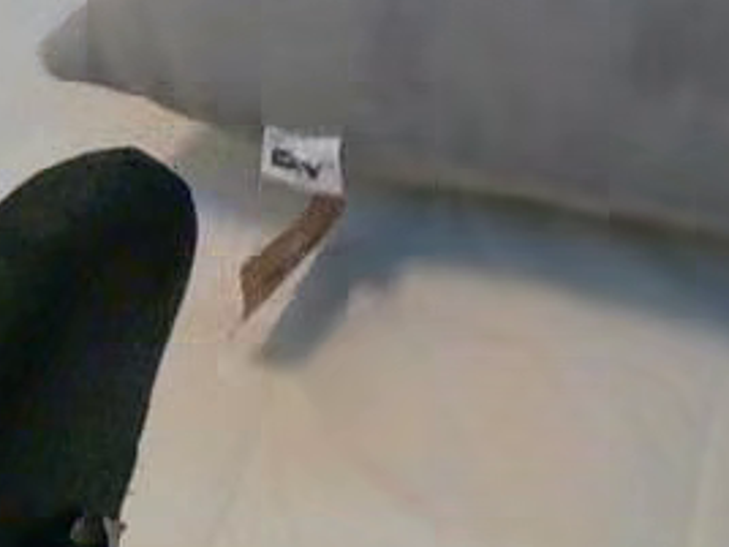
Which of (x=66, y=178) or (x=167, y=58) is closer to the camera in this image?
(x=66, y=178)

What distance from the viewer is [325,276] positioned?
1.141ft

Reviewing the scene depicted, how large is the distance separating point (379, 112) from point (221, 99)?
4.7 cm

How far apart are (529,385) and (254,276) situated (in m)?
0.09

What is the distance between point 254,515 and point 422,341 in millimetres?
66

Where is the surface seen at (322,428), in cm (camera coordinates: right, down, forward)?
(-1.1, 4.3, 32.6)

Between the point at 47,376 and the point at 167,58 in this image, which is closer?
the point at 47,376

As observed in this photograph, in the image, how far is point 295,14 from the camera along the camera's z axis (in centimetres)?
26.3

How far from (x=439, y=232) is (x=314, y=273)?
0.04 meters

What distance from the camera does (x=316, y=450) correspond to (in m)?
0.32

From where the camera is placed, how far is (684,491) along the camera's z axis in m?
0.29

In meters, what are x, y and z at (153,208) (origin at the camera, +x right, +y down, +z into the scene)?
(-0.018, -0.006, 0.097)

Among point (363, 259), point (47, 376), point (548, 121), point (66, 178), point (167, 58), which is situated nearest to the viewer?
point (47, 376)

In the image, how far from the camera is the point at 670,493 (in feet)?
0.94

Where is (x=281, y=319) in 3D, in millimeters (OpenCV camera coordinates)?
(-25, 14, 348)

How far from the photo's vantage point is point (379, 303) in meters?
0.34

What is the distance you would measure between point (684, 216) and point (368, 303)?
118 millimetres

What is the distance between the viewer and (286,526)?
317 mm

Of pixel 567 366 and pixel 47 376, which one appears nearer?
pixel 47 376

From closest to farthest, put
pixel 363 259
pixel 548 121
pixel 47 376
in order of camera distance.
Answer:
pixel 47 376
pixel 548 121
pixel 363 259

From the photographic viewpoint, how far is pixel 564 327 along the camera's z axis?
1.023 feet

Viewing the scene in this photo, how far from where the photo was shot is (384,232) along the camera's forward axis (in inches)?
13.64

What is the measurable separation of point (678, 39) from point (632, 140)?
0.02 meters
